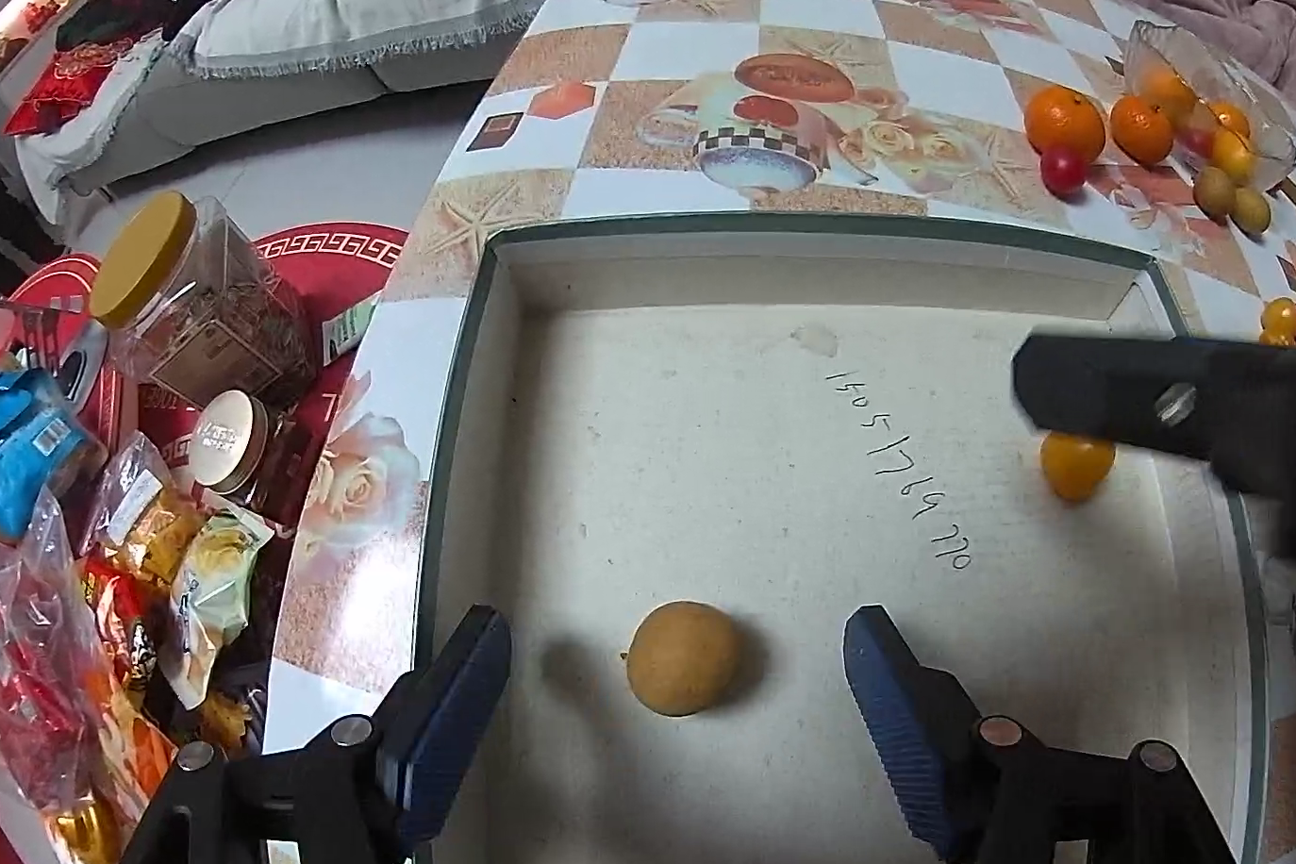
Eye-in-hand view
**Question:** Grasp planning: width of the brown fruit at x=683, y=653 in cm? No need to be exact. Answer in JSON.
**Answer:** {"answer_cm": 2}

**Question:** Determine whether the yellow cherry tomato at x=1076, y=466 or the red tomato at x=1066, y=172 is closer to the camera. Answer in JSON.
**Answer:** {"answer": "yellow cherry tomato"}

